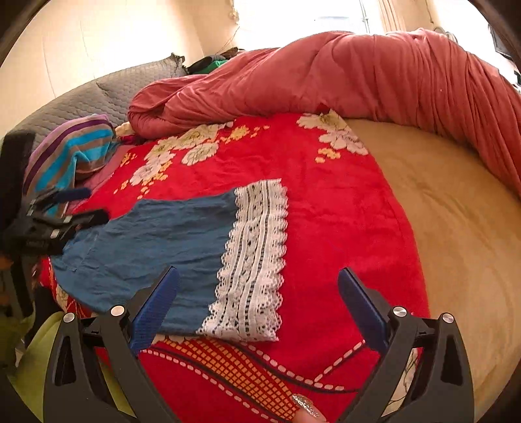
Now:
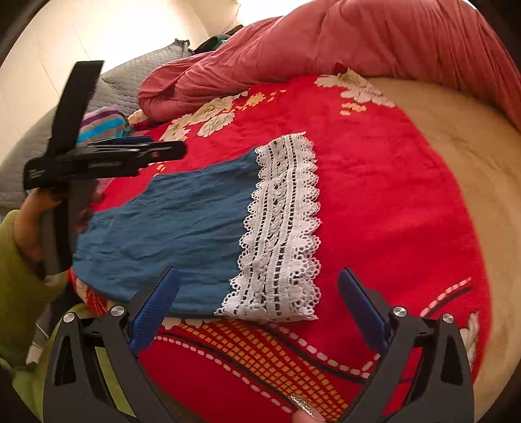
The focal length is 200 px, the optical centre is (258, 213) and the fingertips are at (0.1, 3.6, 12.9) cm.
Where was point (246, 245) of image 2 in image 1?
[222, 278]
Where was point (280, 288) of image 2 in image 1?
[250, 315]
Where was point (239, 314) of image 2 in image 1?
[217, 333]
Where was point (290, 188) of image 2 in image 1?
[262, 233]
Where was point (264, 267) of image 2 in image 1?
[238, 298]
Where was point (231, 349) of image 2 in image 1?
[209, 361]
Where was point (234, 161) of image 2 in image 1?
[216, 198]
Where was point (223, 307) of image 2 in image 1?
[203, 327]
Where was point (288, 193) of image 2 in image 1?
[260, 237]
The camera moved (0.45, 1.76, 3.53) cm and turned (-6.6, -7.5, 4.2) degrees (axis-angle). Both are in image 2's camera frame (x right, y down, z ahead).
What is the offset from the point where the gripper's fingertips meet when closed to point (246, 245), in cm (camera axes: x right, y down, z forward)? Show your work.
In image 1: (222, 278)
Lens distortion: small
Corrected for the turn = (222, 278) rotated by (6.6, 7.5, -4.2) degrees = (253, 254)
Shift in y = 254 - 245 = 9 px, too small to triangulate
Depth: about 17.2 cm
Right of the camera = (x - centre x) * depth / focal length = (246 - 258) * 17.2 / 200 = -1.0 cm
Down from the camera = (y - centre y) * depth / focal length = (245 - 213) * 17.2 / 200 = 2.8 cm
Offset = (right, down, depth) - fingertips = (-1.0, 2.8, 17.2) - (0.1, 3.6, 12.9) = (-1.1, -0.8, 4.3) cm
Between the fingers? no
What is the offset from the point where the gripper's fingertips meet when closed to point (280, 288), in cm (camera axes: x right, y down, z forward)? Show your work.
In image 1: (250, 315)
Lens distortion: small
Corrected for the turn = (250, 315) rotated by (6.6, 7.5, -4.2) degrees = (282, 287)
Shift in x = 282 - 280 = 2 px, too small to triangulate
Depth: about 11.0 cm
Right of the camera: about 1.3 cm
Down from the camera: about 4.3 cm
Offset = (right, down, depth) - fingertips = (1.3, 4.3, 11.0) - (0.1, 3.6, 12.9) = (1.2, 0.7, -1.9) cm
Between the fingers? yes
